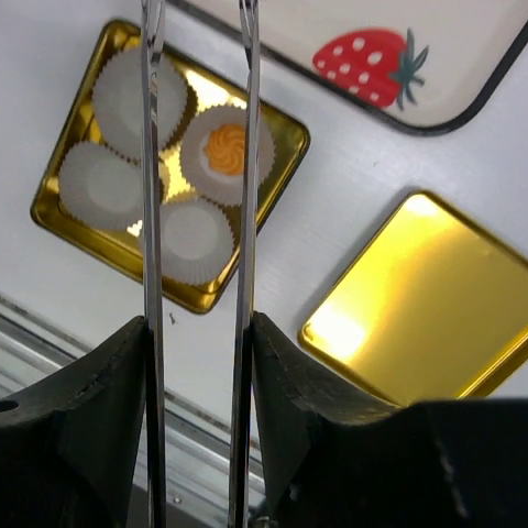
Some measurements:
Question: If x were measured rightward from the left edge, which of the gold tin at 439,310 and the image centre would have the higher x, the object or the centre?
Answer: The object

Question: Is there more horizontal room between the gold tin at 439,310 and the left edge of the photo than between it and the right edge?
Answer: Yes

